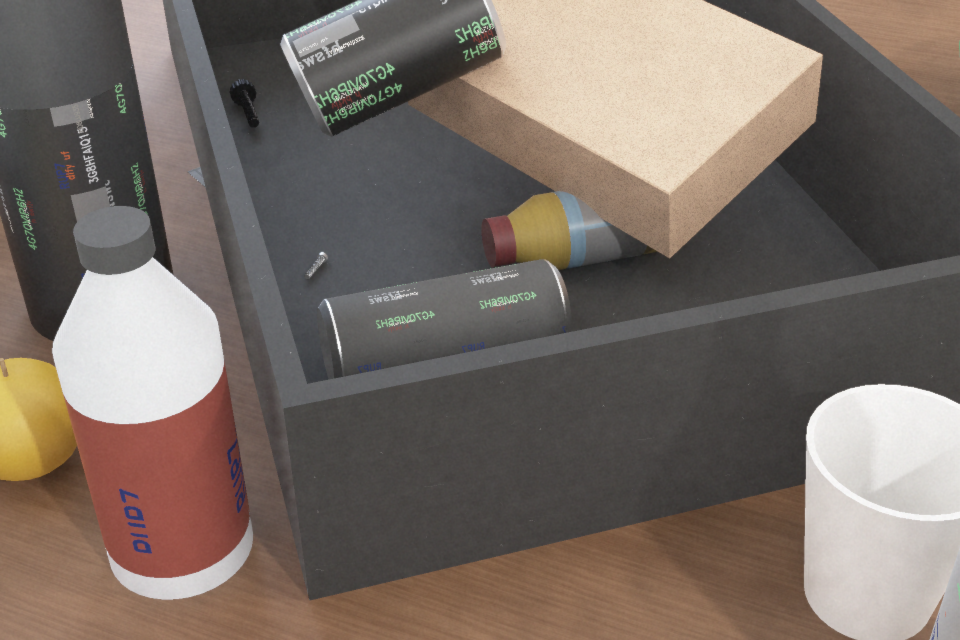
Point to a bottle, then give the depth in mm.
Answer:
(151,414), 529 mm

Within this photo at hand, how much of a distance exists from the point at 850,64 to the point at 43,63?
468 millimetres

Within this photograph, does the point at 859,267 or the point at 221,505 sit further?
the point at 859,267

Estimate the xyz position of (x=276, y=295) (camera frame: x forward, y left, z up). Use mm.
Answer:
(583, 93, 11)

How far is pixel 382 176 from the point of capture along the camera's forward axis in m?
0.887

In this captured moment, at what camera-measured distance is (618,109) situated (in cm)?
74.9

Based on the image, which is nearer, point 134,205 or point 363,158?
point 134,205

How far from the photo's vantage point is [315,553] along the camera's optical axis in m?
0.579

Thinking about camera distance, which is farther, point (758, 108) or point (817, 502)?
point (758, 108)

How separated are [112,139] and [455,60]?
202 mm

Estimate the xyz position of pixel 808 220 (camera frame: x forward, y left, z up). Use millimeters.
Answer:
(840, -215, 65)

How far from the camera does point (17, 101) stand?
64.8 cm

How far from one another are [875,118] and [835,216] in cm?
8.6

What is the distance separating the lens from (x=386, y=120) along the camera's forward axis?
0.949 meters

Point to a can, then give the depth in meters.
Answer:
(442, 317), 0.685 meters

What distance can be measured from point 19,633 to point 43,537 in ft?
0.192

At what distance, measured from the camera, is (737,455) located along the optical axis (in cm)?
62.5

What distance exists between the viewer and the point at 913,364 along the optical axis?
62.3cm

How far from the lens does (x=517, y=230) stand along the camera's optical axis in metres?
0.769
